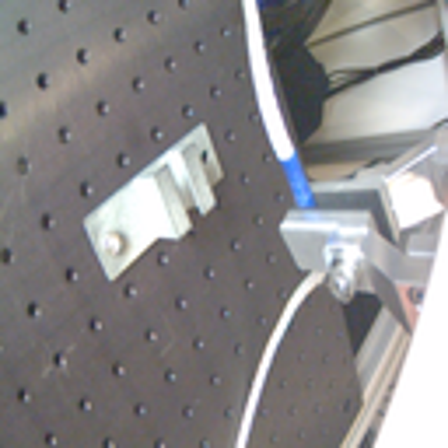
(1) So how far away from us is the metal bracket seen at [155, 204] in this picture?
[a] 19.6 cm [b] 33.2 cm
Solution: a
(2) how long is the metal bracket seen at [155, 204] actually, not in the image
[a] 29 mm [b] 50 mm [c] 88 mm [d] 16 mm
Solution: c
